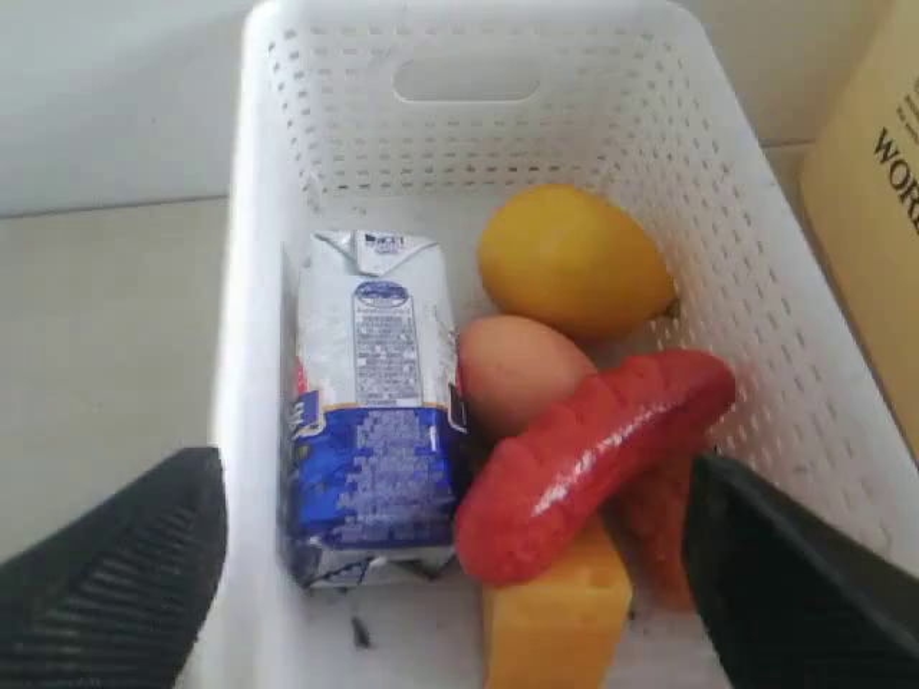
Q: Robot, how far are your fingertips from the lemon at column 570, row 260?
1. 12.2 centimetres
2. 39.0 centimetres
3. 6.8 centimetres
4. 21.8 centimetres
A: 1
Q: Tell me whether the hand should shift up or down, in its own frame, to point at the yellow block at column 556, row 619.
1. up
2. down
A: 2
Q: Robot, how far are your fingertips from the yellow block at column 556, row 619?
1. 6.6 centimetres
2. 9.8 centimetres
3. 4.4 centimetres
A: 1
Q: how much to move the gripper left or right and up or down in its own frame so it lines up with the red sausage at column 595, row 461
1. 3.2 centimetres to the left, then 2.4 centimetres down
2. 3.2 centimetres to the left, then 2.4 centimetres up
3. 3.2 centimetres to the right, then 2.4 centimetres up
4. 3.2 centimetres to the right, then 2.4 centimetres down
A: 4
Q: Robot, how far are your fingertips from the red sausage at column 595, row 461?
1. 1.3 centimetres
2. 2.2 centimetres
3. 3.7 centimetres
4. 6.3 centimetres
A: 4
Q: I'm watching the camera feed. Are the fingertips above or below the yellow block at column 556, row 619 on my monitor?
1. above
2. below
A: 1
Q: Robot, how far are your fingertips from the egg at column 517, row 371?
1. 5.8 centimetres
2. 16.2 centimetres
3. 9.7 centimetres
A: 3
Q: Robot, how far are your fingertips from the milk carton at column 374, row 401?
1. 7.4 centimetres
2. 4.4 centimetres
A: 1
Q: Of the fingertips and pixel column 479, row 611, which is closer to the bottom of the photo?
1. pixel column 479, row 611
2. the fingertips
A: 1
